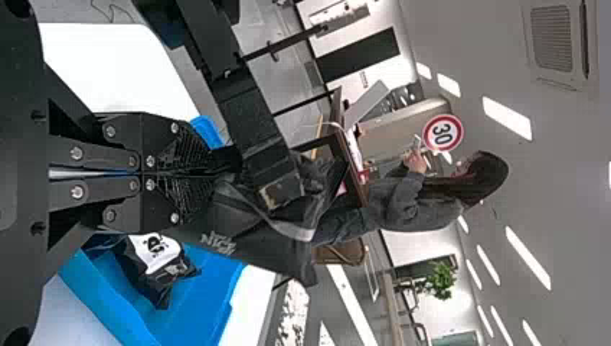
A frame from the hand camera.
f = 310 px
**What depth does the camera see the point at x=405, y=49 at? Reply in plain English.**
The point at x=405, y=49 appears at a camera distance of 677 centimeters.

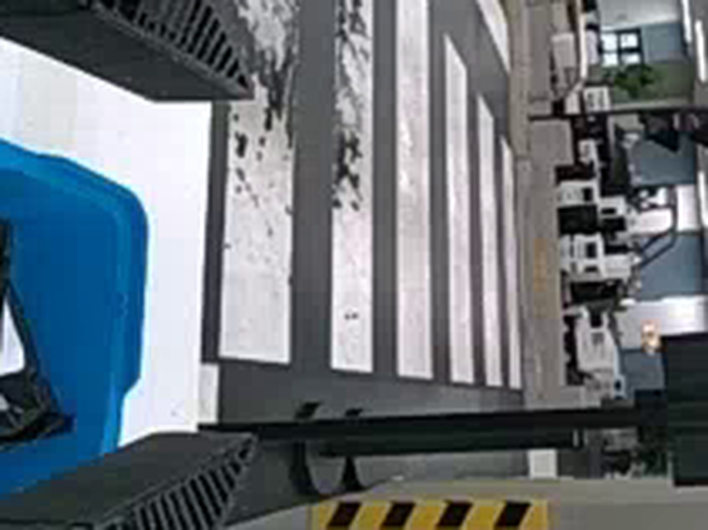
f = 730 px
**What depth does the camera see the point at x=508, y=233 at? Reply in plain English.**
The point at x=508, y=233 appears at a camera distance of 623 centimeters.

